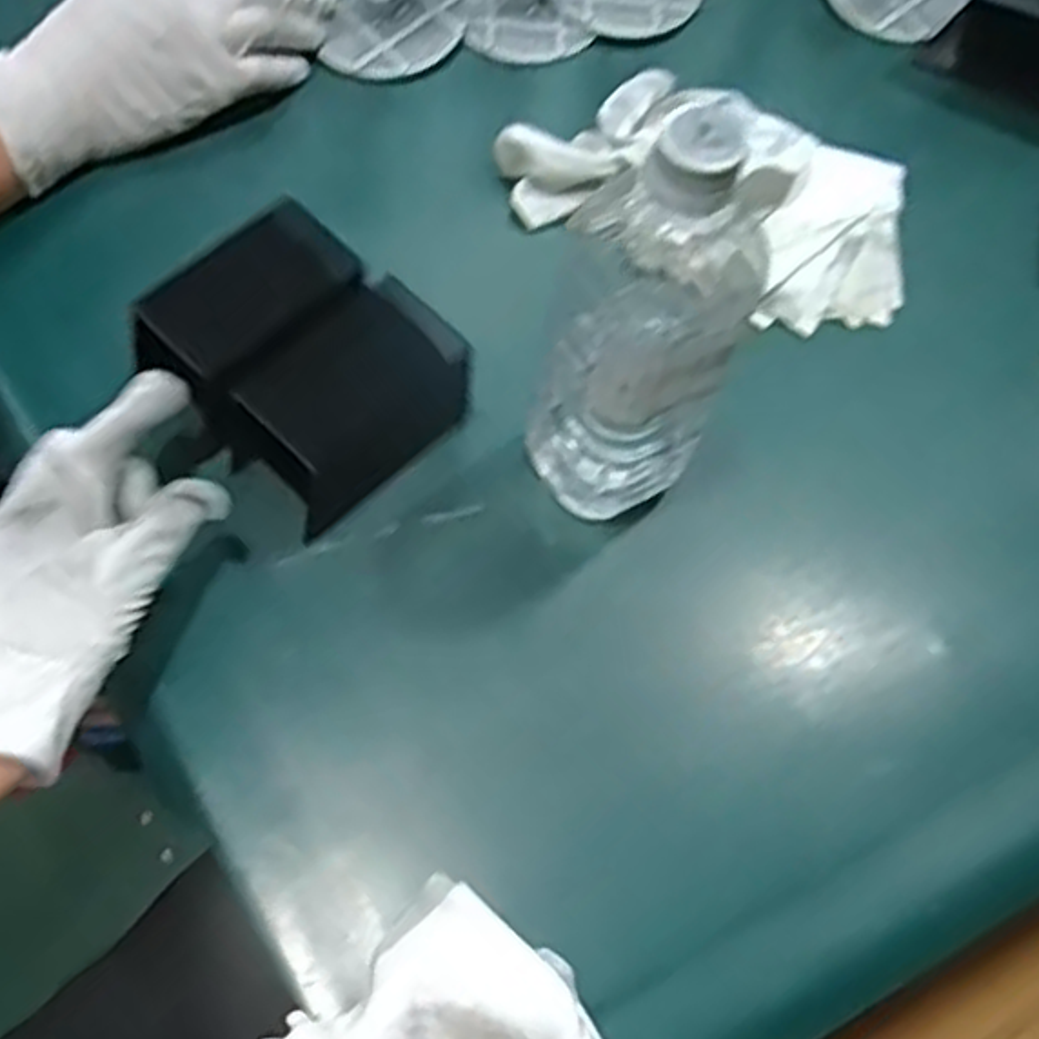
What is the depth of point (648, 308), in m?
0.421
